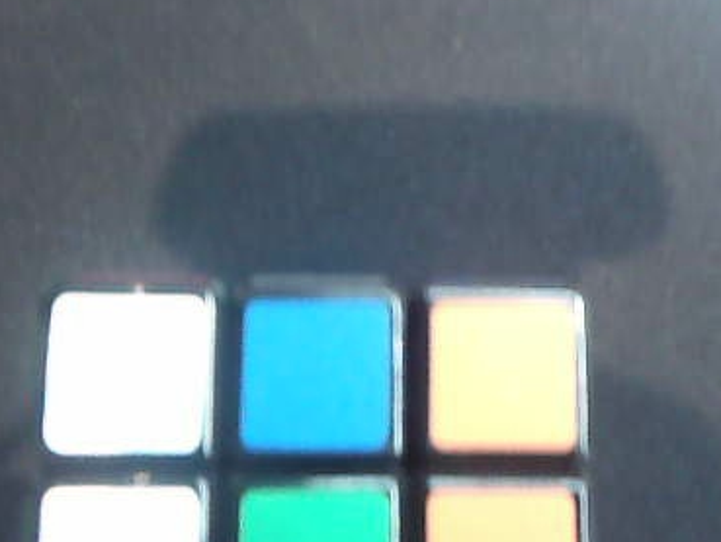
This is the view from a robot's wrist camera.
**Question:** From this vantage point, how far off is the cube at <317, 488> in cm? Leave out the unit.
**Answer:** 9

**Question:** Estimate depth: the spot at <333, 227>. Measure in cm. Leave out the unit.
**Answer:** 15

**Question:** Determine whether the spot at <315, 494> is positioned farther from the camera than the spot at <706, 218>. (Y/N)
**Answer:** N

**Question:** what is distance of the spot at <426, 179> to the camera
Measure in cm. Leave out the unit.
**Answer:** 15

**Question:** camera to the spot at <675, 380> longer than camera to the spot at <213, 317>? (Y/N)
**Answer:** Y

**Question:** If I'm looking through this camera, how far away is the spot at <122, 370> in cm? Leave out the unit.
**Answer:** 9

